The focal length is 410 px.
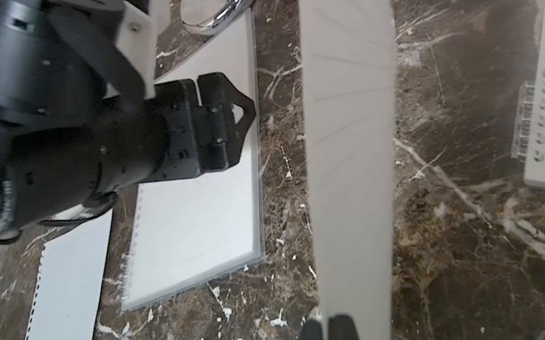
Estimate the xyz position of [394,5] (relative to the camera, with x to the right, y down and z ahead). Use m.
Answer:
(0.102, -0.127, 0.312)

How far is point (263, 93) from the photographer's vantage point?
0.401 m

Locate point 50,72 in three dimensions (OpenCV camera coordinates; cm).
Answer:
(-9.6, -4.2, 18.9)

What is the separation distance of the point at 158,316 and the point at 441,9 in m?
0.353

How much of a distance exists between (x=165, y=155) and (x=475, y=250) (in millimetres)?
210

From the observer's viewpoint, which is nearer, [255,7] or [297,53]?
[297,53]

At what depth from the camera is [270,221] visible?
0.348 meters

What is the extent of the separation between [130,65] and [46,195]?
0.074 meters

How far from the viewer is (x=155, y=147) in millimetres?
287

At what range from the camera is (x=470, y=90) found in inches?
9.80

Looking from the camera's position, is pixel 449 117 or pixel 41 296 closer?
pixel 449 117

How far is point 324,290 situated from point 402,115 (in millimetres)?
203

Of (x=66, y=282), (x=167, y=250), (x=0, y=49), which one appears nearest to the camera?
(x=0, y=49)

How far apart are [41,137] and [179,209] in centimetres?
22.7

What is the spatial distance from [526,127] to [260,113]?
0.240 m

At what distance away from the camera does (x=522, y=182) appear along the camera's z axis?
21.6cm

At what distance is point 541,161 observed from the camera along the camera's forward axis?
207 millimetres

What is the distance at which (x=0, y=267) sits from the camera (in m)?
0.793

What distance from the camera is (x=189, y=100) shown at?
0.286 meters

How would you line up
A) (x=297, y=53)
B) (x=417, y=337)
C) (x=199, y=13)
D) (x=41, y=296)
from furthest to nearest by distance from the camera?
(x=41, y=296), (x=199, y=13), (x=297, y=53), (x=417, y=337)

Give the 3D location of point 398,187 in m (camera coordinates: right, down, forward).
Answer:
(0.087, 0.010, 0.271)

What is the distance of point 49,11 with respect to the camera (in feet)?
0.574

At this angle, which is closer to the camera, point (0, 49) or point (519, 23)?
point (0, 49)
